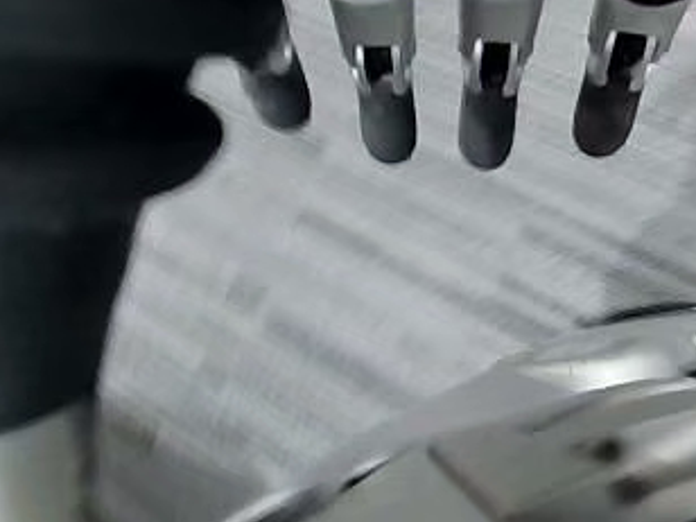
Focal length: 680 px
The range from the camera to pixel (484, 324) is 617 millimetres.
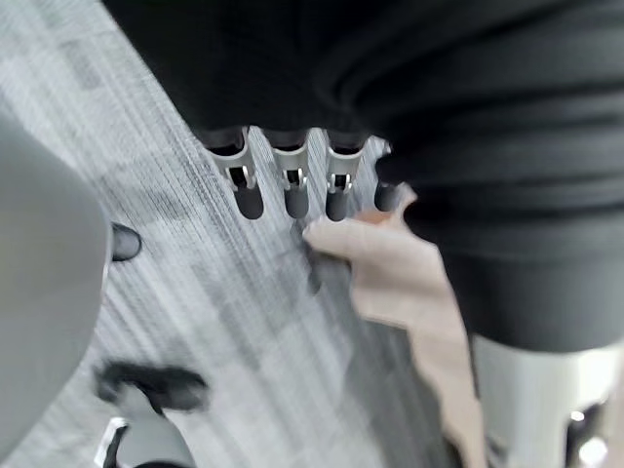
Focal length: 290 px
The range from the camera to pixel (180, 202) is 557 millimetres.
